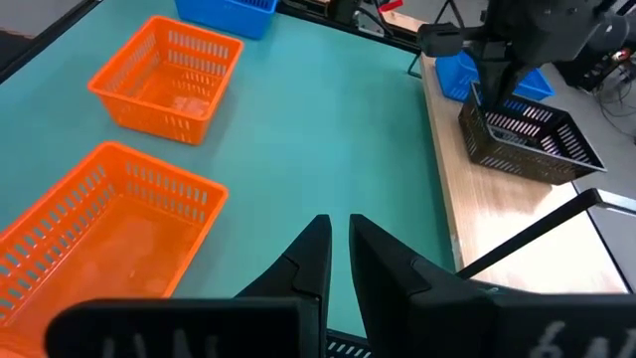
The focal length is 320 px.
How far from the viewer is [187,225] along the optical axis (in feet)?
0.976

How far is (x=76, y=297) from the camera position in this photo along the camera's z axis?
24.1cm

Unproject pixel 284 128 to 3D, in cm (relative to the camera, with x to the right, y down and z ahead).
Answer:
(-4.0, -6.1, 40.9)

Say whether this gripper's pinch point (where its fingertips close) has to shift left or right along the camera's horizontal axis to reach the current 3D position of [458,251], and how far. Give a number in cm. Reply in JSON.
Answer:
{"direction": "right", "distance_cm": 12.9}

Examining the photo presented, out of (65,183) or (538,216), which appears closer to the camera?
(65,183)

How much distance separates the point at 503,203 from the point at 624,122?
3.345m

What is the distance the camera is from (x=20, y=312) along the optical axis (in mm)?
227

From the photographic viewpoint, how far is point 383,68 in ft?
1.837

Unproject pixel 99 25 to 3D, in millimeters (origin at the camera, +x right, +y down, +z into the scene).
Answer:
(-294, -206, 434)

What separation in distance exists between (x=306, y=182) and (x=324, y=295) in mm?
303

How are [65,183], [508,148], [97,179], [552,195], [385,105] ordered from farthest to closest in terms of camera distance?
[385,105] > [552,195] > [508,148] > [97,179] > [65,183]

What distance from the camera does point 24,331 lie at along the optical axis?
0.221 metres

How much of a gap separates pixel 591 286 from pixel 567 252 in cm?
3.9

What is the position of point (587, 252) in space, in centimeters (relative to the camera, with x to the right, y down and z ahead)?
(30.4, 8.4, 35.9)

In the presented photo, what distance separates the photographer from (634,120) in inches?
107.79

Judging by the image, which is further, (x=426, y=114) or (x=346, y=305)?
(x=426, y=114)

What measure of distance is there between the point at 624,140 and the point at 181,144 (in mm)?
3355

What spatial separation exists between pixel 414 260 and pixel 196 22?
533mm

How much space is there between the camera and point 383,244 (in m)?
0.082

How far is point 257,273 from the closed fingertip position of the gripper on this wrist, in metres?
0.202

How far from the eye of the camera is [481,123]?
38.0 cm

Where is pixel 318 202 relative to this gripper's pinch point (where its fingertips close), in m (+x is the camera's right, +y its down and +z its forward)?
(-0.009, 0.009, 0.244)

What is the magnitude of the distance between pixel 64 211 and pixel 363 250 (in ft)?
0.854

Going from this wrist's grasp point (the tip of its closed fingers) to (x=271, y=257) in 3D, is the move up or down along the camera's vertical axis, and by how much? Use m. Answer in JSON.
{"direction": "down", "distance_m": 0.056}

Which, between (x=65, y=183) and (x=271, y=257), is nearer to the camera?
(x=65, y=183)

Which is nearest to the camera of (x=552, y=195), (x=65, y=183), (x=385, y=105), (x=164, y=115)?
(x=65, y=183)

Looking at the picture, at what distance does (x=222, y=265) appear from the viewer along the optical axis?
0.285 m
